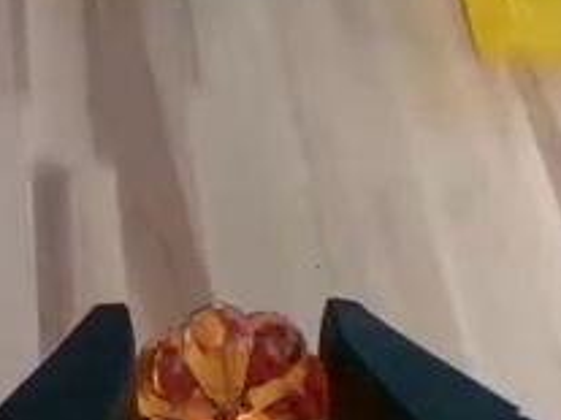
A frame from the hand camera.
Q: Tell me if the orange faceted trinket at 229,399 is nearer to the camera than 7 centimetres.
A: Nope.
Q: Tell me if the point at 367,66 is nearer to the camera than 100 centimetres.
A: Yep.
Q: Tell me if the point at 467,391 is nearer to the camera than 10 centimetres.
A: Yep.
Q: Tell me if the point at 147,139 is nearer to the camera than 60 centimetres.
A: Yep.
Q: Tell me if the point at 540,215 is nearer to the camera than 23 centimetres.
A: Nope.
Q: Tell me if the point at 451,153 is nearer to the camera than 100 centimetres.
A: Yep.
